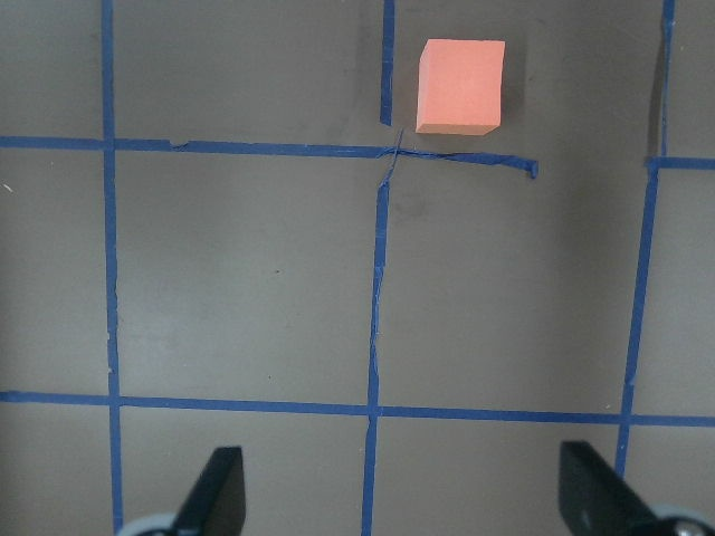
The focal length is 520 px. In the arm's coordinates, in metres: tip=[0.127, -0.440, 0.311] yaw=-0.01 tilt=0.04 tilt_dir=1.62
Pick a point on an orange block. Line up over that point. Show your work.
Orange block: pixel (460, 72)
Spot straight below the gripper: (377, 309)
Offset right in the picture ~ 0.066 m
Offset up in the picture ~ 0.189 m
Picture right, in the arm's axes = (cos(yaw), sin(yaw)) = (cos(-0.01), sin(-0.01)) = (1.000, -0.010)
Picture up, in the arm's axes = (-sin(yaw), cos(yaw)) = (0.010, 1.000)
Move = offset right * picture right + offset up * picture up = 0.066 * (1.000, -0.010) + 0.189 * (0.010, 1.000) = (0.068, 0.188) m
New position = tip + move = (0.127, -0.440) + (0.068, 0.188) = (0.195, -0.252) m
Length of the move = sqrt(0.068**2 + 0.188**2) = 0.200 m
Lined up before moving (within 0.02 m)? 0.200 >= 0.02, so no
